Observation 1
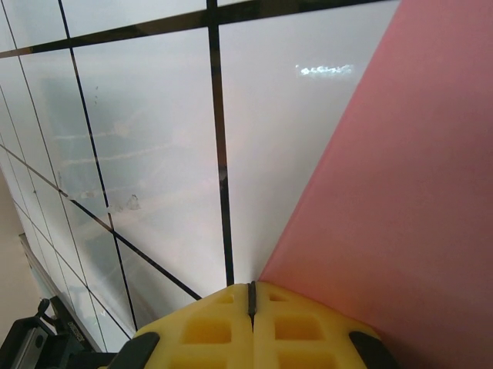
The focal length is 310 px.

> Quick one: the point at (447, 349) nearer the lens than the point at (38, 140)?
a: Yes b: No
a
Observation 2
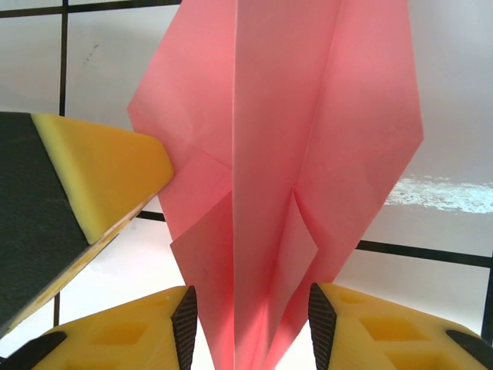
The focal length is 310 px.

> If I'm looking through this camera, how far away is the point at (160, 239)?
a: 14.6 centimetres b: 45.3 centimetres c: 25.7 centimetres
a
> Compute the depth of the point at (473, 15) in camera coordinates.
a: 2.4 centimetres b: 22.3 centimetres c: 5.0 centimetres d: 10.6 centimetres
d
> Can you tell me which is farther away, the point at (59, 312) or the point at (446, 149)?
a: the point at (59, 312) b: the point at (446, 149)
a
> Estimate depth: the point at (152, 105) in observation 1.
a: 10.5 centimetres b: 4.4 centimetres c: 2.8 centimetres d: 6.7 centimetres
a
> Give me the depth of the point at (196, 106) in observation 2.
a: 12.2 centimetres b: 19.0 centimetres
a
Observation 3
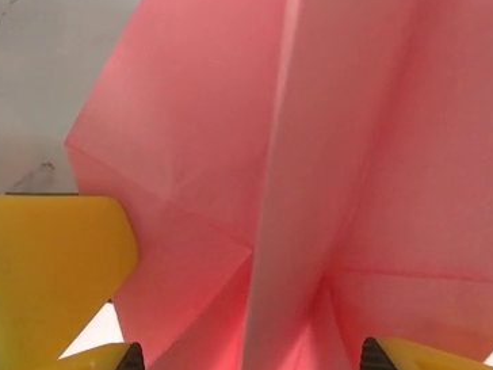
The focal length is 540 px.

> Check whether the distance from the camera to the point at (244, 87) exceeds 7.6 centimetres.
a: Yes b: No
a
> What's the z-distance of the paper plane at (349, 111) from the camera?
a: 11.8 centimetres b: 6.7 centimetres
a
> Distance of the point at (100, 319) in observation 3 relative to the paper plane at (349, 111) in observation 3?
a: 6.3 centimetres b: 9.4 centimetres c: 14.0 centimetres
b
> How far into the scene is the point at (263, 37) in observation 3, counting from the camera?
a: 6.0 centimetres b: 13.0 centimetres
b
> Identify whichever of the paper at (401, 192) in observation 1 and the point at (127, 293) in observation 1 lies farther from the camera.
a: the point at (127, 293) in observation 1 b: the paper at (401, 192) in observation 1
a
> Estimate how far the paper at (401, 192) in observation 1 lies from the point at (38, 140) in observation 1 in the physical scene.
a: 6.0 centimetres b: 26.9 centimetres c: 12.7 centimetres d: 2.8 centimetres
b
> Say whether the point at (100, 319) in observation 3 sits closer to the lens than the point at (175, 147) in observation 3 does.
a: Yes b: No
b
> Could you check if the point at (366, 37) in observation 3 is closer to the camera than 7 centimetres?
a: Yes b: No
b
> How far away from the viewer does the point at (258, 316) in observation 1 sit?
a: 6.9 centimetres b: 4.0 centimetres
a
